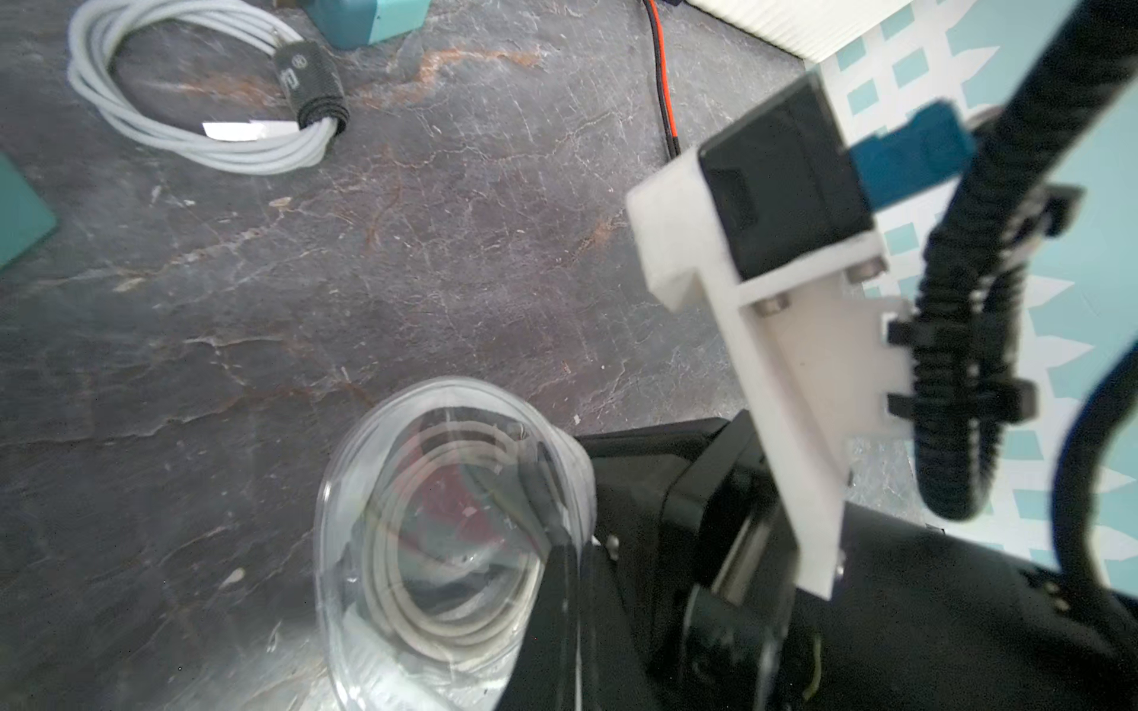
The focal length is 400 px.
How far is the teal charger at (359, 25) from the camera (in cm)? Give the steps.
Actual size ≈ 4.3 cm
Edge pixels: (316, 25), (421, 25)
Size in the image = 421 − 316 = 105 px
Depth = focal length × actual size ÷ size in the image = 400 × 4.3 ÷ 105 = 16.4 cm
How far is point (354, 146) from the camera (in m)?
0.160
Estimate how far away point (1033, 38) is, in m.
0.400
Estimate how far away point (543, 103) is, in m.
0.226
